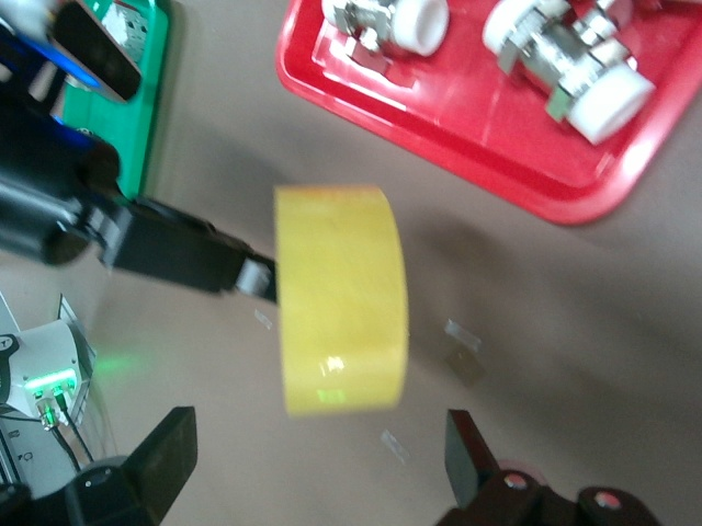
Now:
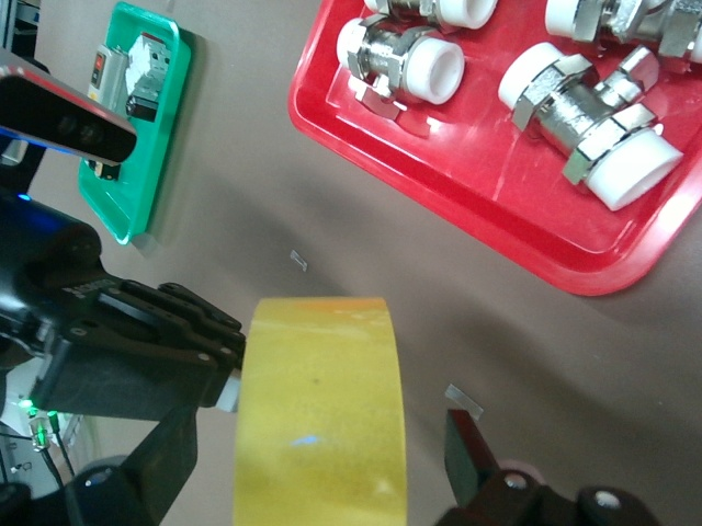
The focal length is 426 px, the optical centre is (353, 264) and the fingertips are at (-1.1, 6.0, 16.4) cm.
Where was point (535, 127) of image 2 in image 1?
[519, 70]
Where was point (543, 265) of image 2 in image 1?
[530, 200]
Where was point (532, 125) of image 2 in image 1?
[516, 68]
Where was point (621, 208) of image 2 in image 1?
[600, 140]
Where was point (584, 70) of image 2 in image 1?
[563, 13]
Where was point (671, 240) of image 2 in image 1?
[646, 167]
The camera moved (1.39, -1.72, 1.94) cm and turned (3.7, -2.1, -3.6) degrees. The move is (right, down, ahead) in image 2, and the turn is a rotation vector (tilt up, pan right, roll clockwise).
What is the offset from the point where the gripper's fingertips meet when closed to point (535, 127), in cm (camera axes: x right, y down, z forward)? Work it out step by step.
Same point in image 1: (519, 70)
Lens distortion: small, but the shift is too small to rely on once the turn is undone
Depth by eye ~ 25.0 cm
Right of the camera = (x - centre x) * depth / focal length = (535 - 353) * 25.0 / 426 = 10.7 cm
Down from the camera = (y - centre y) * depth / focal length = (127 - 264) * 25.0 / 426 = -8.0 cm
From the fingertips = (right, down, depth) - fingertips = (10.7, -8.0, 25.0) - (-1.1, 6.0, 16.4) = (11.8, -14.0, 8.6) cm
Between the fingers? no
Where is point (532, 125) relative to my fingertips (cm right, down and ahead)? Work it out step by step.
Same point in image 1: (516, 68)
Lens distortion: small, but the shift is too small to rely on once the turn is undone
Depth by eye ~ 24.9 cm
Right of the camera = (x - centre x) * depth / focal length = (532 - 353) * 24.9 / 426 = 10.5 cm
Down from the camera = (y - centre y) * depth / focal length = (125 - 264) * 24.9 / 426 = -8.1 cm
From the fingertips = (right, down, depth) - fingertips = (10.5, -8.1, 24.9) - (-1.1, 6.0, 16.4) = (11.6, -14.1, 8.5) cm
Between the fingers? no
